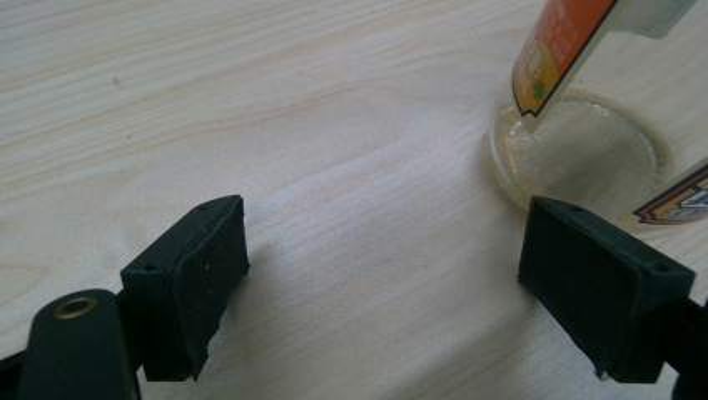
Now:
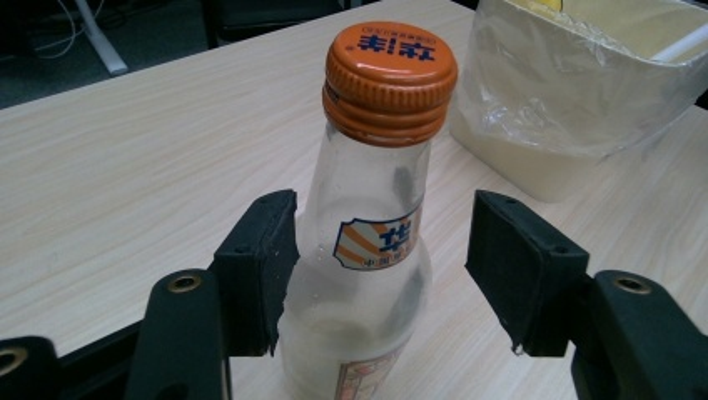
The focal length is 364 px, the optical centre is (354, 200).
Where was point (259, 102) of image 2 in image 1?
out of view
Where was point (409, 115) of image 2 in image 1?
moved
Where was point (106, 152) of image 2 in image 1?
out of view
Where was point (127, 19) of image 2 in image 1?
out of view
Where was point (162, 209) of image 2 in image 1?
out of view
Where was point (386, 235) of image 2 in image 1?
moved
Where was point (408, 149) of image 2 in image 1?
moved
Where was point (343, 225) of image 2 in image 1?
moved
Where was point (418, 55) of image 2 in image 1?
moved
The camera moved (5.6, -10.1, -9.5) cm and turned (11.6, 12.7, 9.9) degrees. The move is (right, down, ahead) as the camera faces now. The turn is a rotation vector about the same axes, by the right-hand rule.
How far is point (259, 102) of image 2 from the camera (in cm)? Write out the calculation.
Match in image 1: out of view, so can't triangulate
Estimated depth: about 40.5 cm
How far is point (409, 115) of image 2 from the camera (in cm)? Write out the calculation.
Match in image 1: it moved, so can't triangulate
Estimated depth: about 7.4 cm
